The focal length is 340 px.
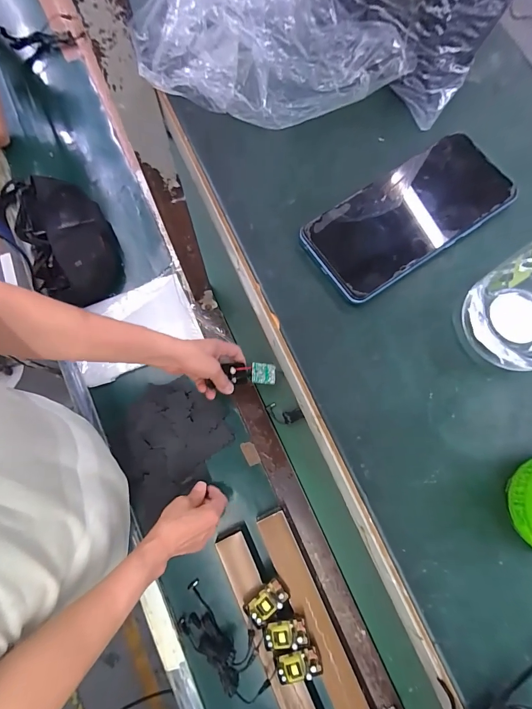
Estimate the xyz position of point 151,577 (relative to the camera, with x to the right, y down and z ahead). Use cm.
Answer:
(-15.8, 31.1, 44.1)

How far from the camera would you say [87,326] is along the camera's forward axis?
18.40 inches

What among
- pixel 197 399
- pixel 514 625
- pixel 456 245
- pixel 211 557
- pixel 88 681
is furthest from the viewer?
pixel 88 681

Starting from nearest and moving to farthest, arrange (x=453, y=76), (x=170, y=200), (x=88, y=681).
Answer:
(x=453, y=76) → (x=170, y=200) → (x=88, y=681)

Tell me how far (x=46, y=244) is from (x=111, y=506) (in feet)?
1.764

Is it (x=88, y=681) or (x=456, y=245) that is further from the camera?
(x=88, y=681)

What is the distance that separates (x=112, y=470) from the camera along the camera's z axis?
1.749ft

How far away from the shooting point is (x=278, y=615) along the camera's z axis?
1.710ft

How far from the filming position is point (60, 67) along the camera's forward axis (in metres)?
0.984

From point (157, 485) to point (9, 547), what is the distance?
0.330 meters

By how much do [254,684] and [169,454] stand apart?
41.5 centimetres

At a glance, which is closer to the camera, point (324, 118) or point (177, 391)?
point (324, 118)

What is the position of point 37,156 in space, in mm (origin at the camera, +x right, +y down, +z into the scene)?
(-568, -479, 893)

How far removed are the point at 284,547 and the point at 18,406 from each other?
0.459m

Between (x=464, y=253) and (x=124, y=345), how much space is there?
421 mm

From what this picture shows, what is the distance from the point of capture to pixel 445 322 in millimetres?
256

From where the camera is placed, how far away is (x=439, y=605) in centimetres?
20.0

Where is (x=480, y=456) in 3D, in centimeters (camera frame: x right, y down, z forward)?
(14.5, 7.1, 22.8)

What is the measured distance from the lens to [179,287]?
757 millimetres

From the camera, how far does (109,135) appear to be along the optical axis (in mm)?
873

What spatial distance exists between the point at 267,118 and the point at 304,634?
671 millimetres

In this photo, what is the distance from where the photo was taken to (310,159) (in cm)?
28.7

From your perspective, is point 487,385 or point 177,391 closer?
point 487,385
